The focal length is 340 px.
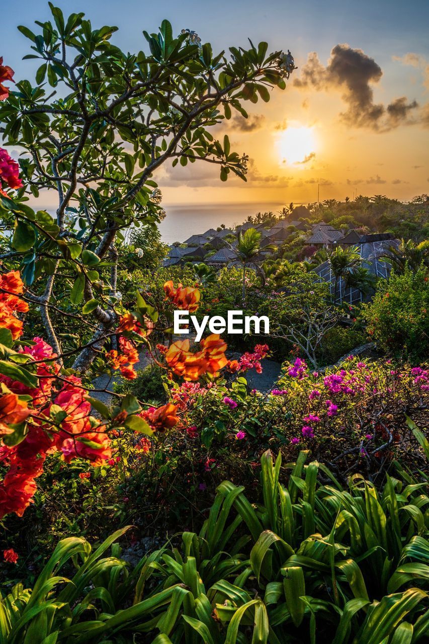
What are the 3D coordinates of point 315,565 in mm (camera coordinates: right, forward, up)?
(458, 1549, -1105)

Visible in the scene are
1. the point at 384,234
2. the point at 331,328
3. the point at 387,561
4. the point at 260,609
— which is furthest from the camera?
the point at 384,234

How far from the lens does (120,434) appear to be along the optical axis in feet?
9.41

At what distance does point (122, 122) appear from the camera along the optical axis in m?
1.88

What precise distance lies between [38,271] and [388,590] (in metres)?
1.89

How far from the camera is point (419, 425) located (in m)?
2.57

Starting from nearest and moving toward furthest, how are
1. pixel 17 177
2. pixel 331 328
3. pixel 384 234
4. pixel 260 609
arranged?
pixel 17 177, pixel 260 609, pixel 331 328, pixel 384 234

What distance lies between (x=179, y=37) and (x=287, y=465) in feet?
7.62

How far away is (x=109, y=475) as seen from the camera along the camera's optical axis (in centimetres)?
262

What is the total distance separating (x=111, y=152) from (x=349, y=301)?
13088mm

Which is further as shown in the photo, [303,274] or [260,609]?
[303,274]

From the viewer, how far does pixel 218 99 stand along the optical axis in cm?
168

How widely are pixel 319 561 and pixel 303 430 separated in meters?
0.86

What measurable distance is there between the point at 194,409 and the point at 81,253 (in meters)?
1.75

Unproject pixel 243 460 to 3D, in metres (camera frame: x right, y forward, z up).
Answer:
(0.20, 2.35, -0.95)

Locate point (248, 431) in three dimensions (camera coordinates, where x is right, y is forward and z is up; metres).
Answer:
(0.23, 2.28, -0.73)

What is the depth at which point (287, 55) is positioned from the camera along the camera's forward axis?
143cm

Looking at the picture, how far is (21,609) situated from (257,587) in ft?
3.62

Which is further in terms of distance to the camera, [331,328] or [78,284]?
[331,328]

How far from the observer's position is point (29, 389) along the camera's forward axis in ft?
3.25

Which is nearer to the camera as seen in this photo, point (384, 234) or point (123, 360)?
point (123, 360)

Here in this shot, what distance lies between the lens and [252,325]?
9367 millimetres

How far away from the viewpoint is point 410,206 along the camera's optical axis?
47594 millimetres
